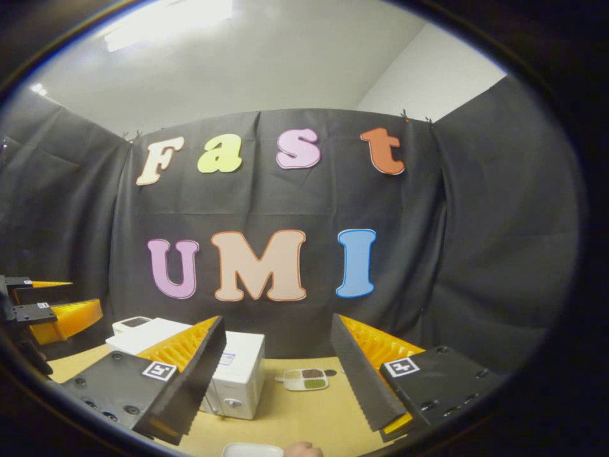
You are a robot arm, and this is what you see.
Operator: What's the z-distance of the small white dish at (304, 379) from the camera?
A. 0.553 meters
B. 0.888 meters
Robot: A.
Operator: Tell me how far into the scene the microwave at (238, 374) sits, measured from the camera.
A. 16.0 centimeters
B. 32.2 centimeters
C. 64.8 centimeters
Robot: B.
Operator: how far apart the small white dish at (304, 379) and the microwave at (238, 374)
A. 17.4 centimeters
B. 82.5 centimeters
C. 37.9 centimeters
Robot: C.
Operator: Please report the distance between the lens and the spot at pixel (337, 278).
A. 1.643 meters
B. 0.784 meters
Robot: B.
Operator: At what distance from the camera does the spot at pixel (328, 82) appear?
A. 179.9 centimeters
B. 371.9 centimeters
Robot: A.
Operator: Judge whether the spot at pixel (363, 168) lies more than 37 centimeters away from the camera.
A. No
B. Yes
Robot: B.
